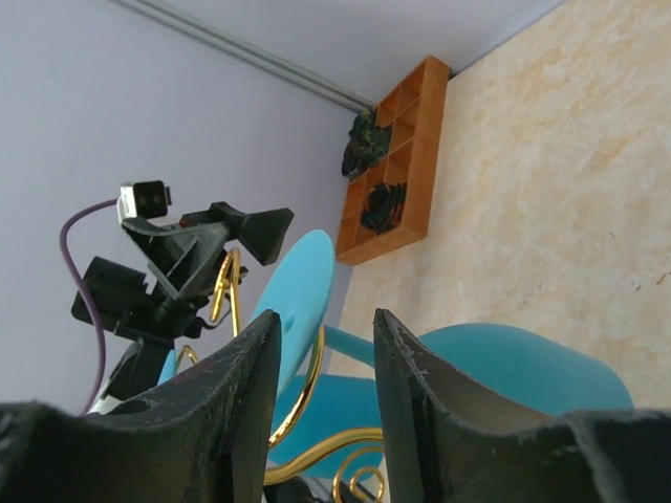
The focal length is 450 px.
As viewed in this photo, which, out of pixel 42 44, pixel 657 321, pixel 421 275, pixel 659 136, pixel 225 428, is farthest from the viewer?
pixel 42 44

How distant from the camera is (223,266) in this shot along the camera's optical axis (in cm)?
47.4

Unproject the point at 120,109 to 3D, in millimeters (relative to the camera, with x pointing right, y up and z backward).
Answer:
(-404, 266, -849)

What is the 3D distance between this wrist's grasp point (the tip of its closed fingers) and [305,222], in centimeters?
82.4

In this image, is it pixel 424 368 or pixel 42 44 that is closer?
pixel 424 368

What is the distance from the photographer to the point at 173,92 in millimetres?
888

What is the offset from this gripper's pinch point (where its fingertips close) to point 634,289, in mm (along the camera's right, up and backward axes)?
(266, -12, -243)

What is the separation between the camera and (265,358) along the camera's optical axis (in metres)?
0.11

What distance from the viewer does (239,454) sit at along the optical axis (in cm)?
7.8

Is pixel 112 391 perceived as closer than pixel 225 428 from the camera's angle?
No

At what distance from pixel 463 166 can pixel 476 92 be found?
0.434 ft

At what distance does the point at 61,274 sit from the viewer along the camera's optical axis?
31.14 inches

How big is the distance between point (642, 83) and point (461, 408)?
512 millimetres

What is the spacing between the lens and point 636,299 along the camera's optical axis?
387mm

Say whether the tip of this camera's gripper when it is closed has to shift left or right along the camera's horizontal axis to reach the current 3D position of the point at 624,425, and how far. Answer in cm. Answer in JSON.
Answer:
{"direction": "right", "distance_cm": 2.4}

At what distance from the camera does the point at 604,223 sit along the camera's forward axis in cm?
44.0

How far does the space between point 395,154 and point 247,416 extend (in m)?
0.77

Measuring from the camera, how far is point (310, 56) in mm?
922

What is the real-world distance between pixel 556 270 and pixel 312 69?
695 mm

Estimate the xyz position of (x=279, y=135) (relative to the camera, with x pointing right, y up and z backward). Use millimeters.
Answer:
(-119, 245, -961)

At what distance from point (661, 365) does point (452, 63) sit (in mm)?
640

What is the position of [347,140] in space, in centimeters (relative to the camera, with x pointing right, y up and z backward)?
(2.7, 24.9, -102.2)

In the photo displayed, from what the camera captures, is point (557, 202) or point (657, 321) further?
point (557, 202)

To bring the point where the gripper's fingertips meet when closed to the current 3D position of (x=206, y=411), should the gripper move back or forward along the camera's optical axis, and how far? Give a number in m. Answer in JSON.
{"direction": "back", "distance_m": 0.079}

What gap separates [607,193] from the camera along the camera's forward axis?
447 millimetres

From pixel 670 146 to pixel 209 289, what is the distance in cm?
45.1

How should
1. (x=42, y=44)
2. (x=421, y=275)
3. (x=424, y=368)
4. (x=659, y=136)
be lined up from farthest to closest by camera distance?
(x=42, y=44)
(x=421, y=275)
(x=659, y=136)
(x=424, y=368)
